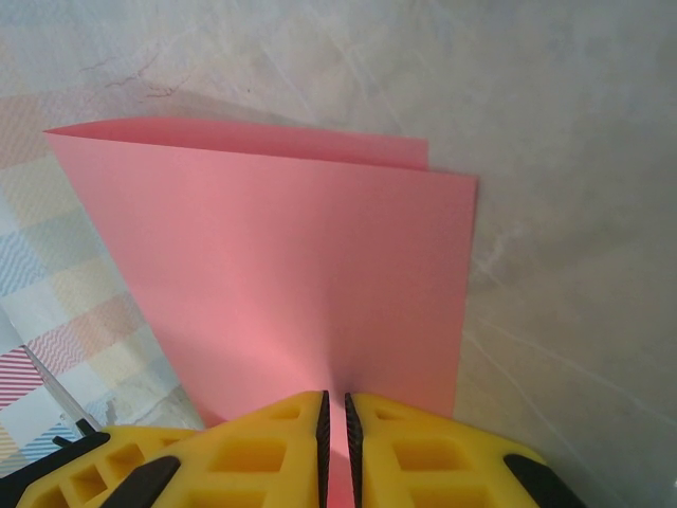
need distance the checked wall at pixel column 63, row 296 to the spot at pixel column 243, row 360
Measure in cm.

That's roughly 20 cm.

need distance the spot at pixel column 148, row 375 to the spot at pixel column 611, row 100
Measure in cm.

That's roughly 22 cm.

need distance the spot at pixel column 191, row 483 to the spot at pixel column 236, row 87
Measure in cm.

That's roughly 6 cm.

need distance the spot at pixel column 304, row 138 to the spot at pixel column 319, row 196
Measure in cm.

That's roughly 1 cm.

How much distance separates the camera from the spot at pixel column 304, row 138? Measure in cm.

It's 7 cm away.

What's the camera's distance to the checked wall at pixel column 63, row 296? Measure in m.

Close to 0.25 m.

